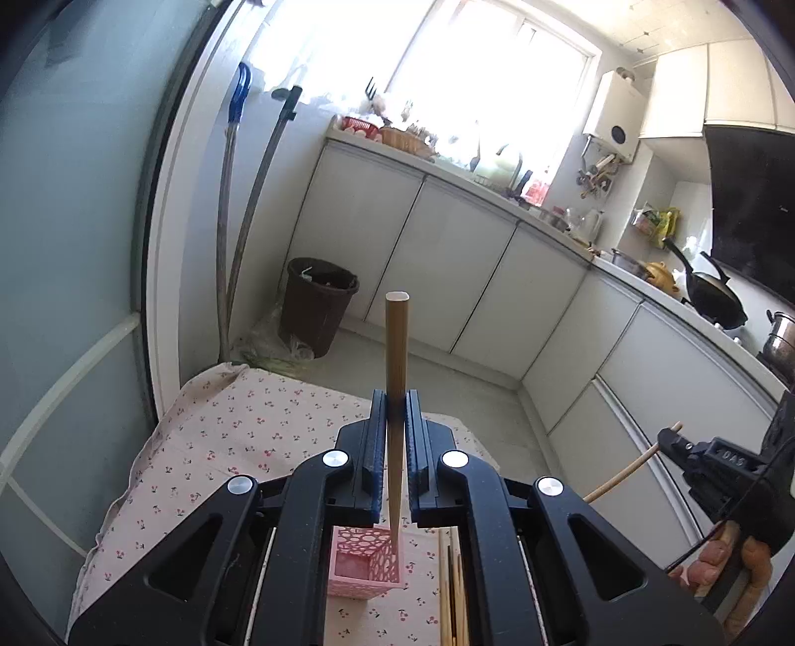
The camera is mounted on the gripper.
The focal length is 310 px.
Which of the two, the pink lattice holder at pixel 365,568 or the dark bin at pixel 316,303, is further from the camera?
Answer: The dark bin.
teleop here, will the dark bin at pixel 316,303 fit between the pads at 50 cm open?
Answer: Yes.
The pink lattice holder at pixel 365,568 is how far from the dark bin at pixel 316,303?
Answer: 31.1 in.
